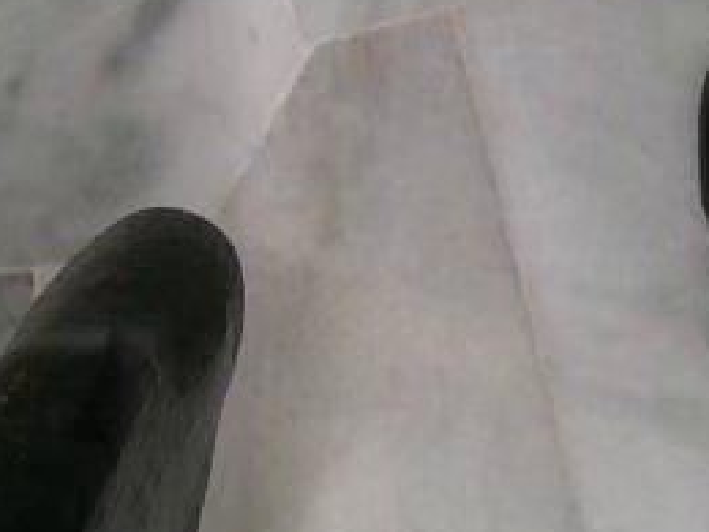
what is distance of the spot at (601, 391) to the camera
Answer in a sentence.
It's 636 mm away.
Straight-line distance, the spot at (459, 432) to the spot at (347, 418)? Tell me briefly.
About 68 mm, straight-line.
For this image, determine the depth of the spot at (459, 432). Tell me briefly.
660 mm.
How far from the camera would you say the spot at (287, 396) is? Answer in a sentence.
The camera is 682 mm from the spot at (287, 396).
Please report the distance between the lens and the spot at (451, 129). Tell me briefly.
Maybe 638 mm.
